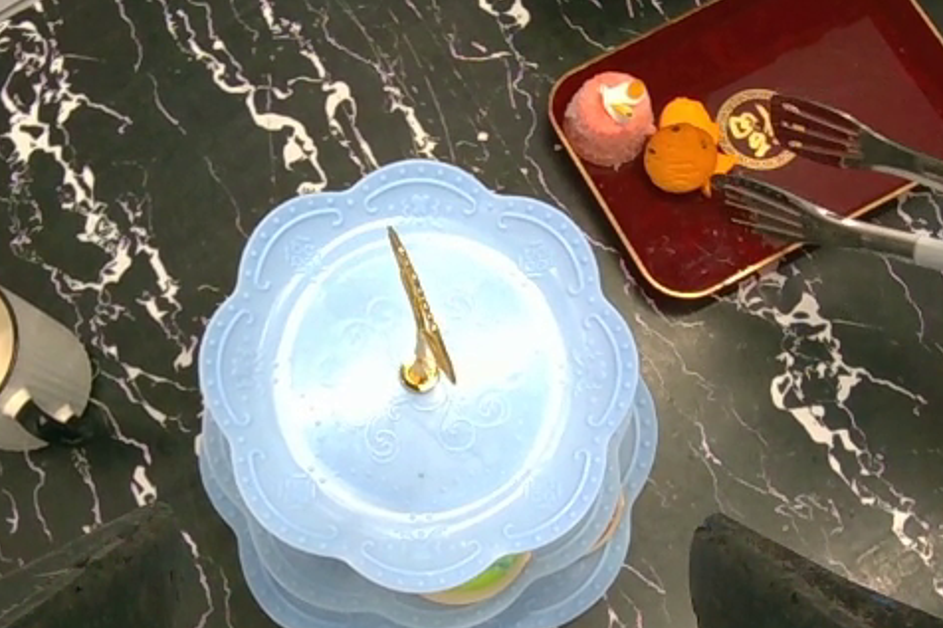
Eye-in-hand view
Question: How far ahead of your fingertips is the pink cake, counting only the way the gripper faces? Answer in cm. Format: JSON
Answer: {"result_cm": 39.1}

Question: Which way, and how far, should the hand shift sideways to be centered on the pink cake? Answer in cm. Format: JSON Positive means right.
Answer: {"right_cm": 10.2}

